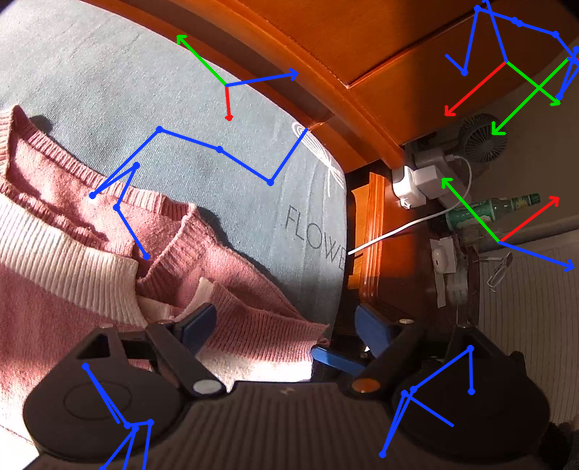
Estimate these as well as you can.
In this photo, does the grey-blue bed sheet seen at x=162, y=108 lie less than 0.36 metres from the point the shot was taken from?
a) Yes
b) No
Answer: a
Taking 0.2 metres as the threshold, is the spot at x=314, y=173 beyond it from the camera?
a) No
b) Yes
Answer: b
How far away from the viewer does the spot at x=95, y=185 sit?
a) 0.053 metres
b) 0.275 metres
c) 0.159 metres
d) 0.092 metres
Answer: c
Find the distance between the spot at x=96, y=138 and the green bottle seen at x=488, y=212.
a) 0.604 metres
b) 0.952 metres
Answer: a
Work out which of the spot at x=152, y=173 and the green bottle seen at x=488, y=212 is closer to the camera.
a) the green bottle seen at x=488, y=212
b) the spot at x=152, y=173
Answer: b
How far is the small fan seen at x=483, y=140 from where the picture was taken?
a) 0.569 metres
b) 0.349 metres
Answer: b
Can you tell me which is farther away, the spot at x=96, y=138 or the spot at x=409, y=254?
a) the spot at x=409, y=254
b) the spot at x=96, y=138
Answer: a
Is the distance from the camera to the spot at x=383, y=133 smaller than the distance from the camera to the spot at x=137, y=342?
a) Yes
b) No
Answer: b
